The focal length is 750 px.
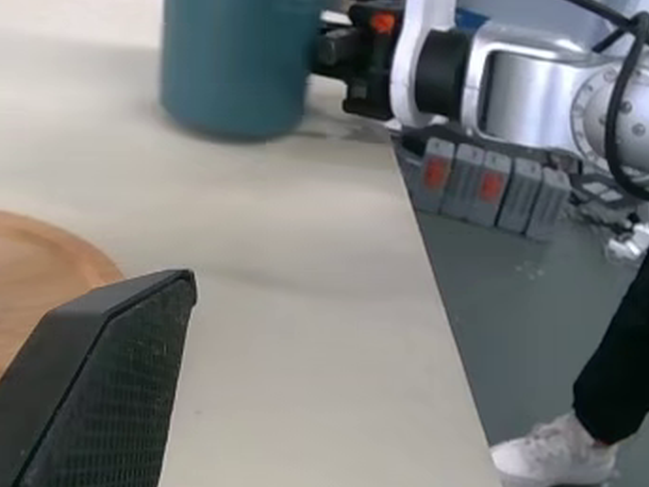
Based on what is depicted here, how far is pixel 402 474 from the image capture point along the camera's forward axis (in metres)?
0.230

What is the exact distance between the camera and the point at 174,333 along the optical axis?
97mm

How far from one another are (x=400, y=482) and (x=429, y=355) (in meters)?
0.067

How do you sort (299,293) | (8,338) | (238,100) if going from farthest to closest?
(238,100)
(299,293)
(8,338)

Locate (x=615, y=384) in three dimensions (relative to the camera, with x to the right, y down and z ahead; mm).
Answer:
(455, 220, 1130)

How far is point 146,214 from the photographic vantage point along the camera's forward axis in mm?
333

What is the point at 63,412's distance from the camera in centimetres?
6.6

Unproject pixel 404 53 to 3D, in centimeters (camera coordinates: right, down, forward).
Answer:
(4.3, -10.1, 39.2)

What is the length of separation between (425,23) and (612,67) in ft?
0.327

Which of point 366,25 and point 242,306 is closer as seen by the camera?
point 242,306

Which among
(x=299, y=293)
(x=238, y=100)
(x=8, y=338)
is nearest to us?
(x=8, y=338)

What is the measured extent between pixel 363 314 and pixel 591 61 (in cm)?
17.9

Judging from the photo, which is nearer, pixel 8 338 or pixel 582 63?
pixel 8 338

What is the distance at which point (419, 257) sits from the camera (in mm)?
349

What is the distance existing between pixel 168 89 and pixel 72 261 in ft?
0.518

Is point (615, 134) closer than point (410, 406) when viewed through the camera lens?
No

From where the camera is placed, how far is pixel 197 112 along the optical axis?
0.404 m

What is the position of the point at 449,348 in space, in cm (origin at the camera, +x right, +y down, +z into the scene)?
(5.0, 4.1, 29.1)

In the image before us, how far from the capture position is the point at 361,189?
0.399m

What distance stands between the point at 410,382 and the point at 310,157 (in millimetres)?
182

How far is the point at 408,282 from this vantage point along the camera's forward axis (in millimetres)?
327

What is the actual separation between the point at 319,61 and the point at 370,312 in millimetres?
189

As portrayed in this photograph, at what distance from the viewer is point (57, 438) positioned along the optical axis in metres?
0.065
